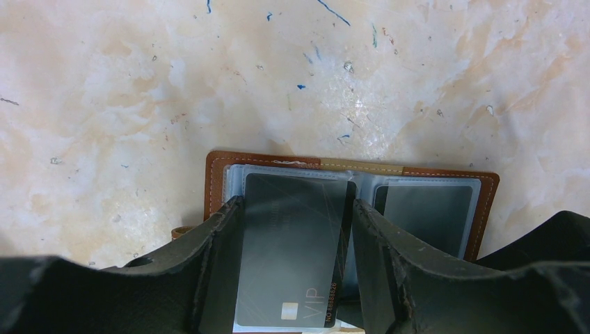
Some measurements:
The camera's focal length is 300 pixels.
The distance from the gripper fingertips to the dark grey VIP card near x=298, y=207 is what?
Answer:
Something like 4 millimetres.
